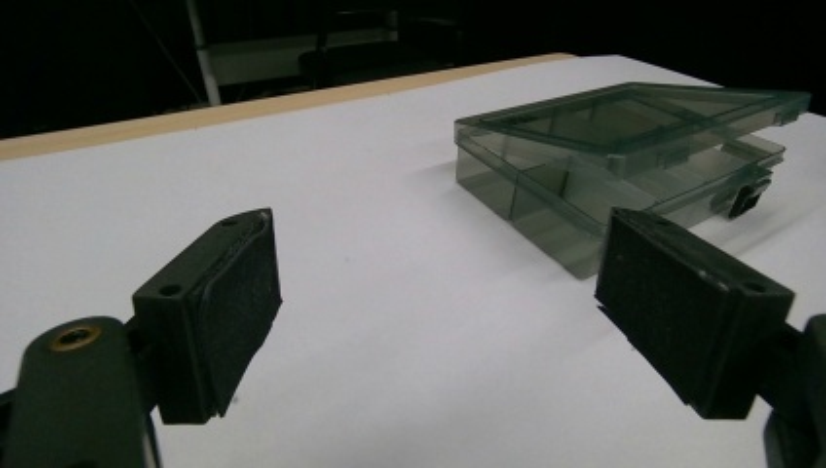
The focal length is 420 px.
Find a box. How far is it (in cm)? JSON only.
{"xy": [649, 147], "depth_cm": 22.3}
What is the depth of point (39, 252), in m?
0.246
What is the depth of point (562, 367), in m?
0.198
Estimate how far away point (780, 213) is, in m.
0.309
